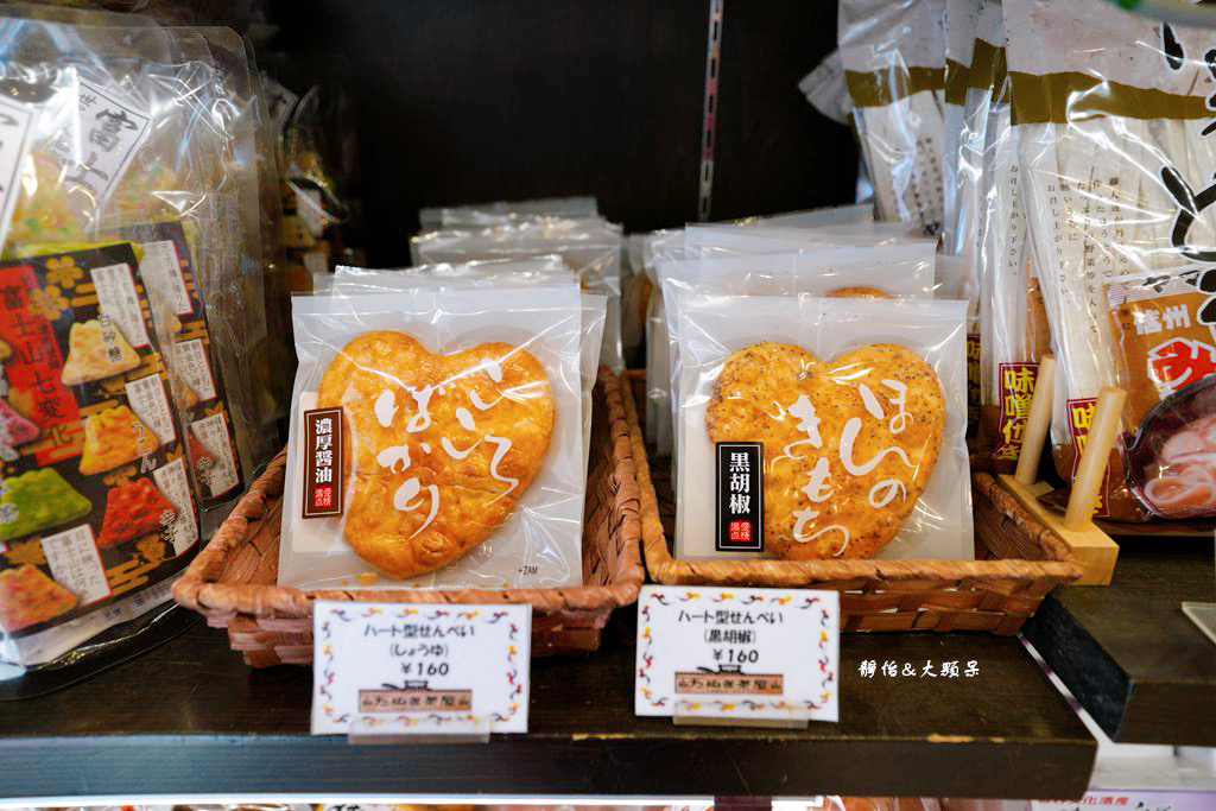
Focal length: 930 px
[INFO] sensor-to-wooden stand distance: 15.7 inches
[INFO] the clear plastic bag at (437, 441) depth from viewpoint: 16.7 inches
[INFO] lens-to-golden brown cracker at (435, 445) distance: 16.7 inches
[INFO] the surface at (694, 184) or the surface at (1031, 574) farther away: the surface at (694, 184)
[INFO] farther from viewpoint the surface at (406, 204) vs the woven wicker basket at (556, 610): the surface at (406, 204)
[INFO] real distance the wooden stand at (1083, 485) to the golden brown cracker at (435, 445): 11.1 inches
